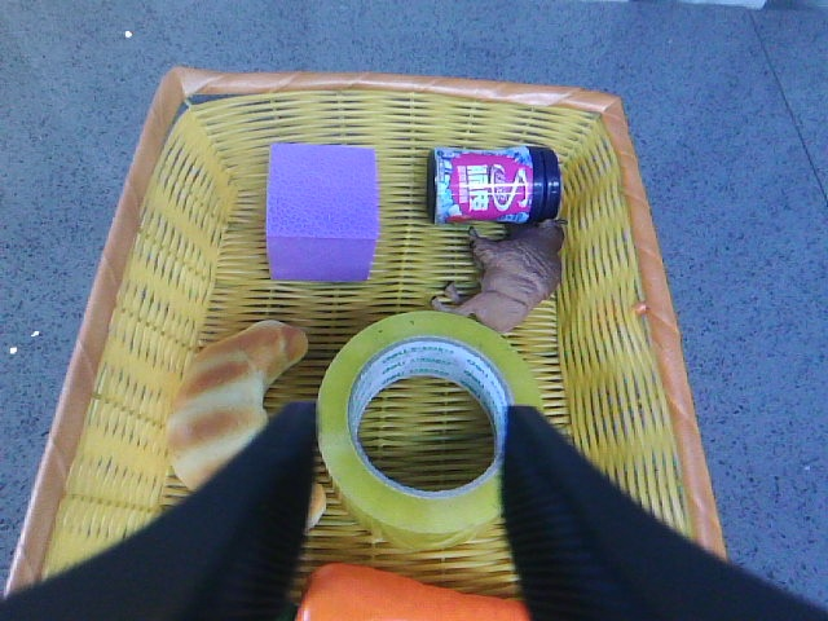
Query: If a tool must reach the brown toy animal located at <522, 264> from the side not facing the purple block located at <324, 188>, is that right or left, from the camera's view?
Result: Right
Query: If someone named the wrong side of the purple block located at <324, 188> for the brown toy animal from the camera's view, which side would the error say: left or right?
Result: Left
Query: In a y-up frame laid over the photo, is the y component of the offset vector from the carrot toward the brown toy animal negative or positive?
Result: Positive
